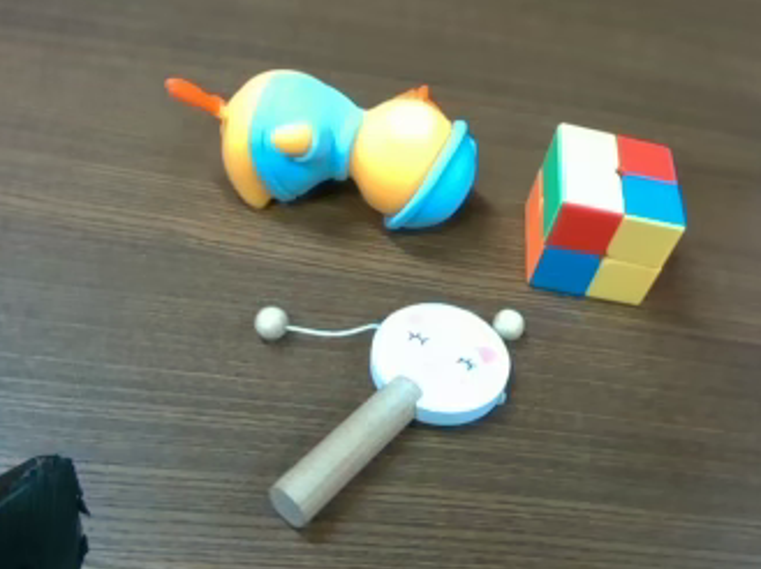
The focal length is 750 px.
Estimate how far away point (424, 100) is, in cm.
30.9
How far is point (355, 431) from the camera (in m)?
0.23
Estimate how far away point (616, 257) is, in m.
0.30
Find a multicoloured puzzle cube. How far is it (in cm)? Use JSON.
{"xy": [604, 211], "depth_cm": 28.2}
